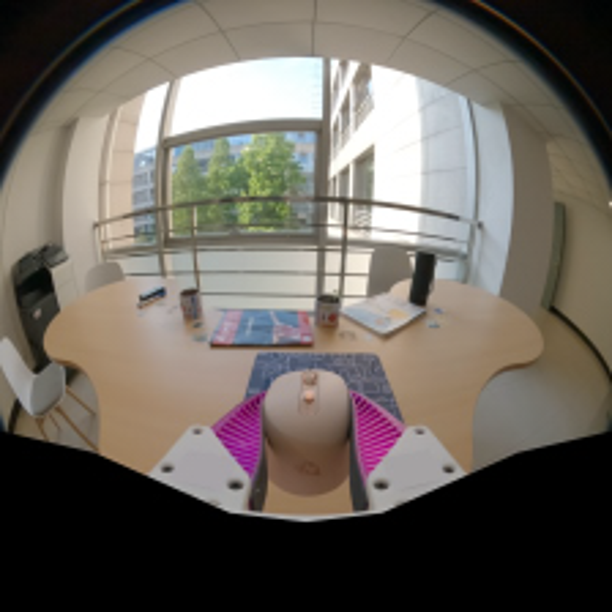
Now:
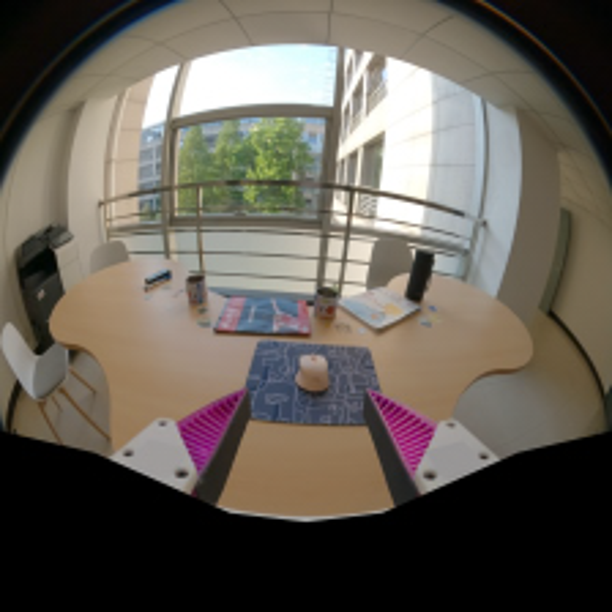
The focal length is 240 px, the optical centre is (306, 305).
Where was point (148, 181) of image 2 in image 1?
[143, 206]
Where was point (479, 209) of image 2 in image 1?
[474, 211]
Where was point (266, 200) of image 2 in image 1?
[260, 220]
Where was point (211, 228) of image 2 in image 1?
[206, 247]
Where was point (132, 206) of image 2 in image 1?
[127, 227]
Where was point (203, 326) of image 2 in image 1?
[198, 341]
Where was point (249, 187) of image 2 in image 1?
[243, 206]
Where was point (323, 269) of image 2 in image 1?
[321, 283]
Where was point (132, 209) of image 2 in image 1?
[127, 230]
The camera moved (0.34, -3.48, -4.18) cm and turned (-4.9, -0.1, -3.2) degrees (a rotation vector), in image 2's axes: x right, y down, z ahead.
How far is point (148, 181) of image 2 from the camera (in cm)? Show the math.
Same point in image 1: (143, 206)
Lens distortion: too large to triangulate
Depth by eye ~ 184.0 cm
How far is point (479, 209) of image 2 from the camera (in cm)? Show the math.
Same point in image 1: (474, 211)
Lens distortion: too large to triangulate
Depth by eye ~ 178.4 cm
